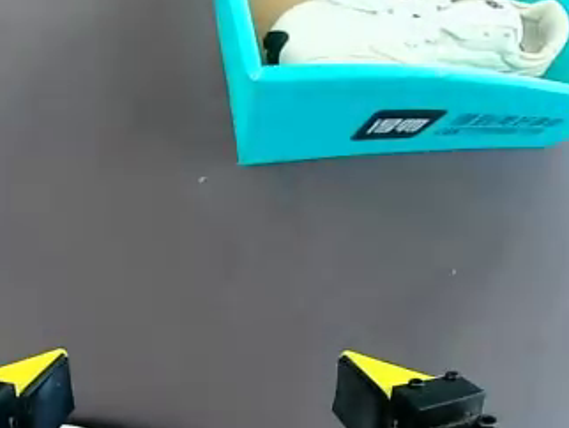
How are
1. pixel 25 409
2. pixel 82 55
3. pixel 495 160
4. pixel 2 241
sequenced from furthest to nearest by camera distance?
1. pixel 495 160
2. pixel 82 55
3. pixel 2 241
4. pixel 25 409

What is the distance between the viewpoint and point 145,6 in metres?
0.30

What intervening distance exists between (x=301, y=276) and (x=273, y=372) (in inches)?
3.08

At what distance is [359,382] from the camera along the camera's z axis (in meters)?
0.10

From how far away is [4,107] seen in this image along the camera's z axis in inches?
10.42

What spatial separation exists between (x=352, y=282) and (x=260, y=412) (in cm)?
12.7

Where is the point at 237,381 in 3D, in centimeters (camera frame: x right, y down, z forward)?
(-3.2, 13.0, 26.8)

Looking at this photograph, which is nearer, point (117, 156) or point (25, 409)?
point (25, 409)

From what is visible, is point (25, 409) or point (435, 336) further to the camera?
point (435, 336)

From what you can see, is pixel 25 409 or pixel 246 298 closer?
pixel 25 409

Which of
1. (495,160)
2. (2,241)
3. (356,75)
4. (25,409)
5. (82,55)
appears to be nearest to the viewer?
(25,409)

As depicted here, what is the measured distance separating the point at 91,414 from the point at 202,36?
0.34 metres

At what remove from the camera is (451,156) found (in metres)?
0.33

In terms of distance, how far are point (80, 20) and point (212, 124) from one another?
0.18m

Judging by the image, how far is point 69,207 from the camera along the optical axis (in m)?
0.26

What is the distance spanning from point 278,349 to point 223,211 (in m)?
0.12

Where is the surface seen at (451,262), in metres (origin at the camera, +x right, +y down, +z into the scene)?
(0.153, 0.042, 0.312)

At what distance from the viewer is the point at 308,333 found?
0.28 metres

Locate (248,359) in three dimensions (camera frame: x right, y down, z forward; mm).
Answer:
(-25, 112, 272)

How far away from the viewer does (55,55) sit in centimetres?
28.0

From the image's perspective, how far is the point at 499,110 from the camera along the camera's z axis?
0.22m

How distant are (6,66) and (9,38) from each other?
1.47 inches

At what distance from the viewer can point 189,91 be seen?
0.966 feet
